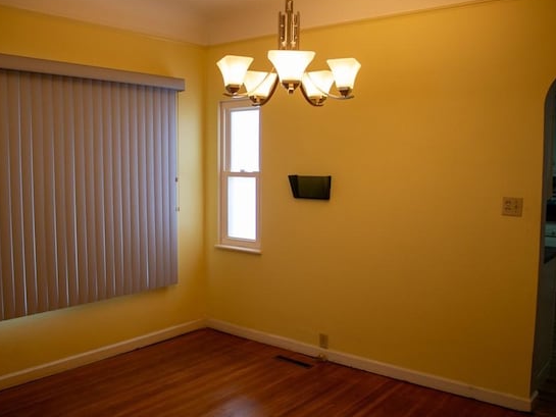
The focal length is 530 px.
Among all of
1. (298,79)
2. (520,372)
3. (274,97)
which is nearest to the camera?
(298,79)

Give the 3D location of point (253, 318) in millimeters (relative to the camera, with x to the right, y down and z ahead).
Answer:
(-213, 957, 4638)

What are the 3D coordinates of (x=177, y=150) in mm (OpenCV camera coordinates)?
(-869, -500, 4581)

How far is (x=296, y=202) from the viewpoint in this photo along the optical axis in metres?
4.27

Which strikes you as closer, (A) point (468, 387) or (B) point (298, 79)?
(B) point (298, 79)

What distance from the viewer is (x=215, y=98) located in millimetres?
4739

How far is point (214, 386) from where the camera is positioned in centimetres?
367

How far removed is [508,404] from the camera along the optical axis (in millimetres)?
3366

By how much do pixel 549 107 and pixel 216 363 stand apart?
2895 mm

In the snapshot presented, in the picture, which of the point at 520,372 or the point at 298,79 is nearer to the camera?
the point at 298,79

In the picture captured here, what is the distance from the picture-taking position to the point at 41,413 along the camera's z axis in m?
3.23

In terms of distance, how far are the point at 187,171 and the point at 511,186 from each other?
2.64 metres

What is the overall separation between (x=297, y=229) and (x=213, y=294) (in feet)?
3.80

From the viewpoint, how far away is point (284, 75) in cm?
263

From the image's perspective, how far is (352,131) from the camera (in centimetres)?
390

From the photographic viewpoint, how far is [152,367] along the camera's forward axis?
3995 mm

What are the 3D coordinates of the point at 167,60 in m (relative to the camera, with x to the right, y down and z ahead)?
(-0.92, -1.23, 4.44)

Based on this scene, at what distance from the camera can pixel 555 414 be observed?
3291 mm

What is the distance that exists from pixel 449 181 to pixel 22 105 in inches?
112

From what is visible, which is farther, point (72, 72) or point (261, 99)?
point (72, 72)

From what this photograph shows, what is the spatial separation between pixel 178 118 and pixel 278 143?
3.02ft

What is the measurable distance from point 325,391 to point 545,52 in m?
2.50

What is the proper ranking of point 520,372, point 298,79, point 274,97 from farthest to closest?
point 274,97 → point 520,372 → point 298,79
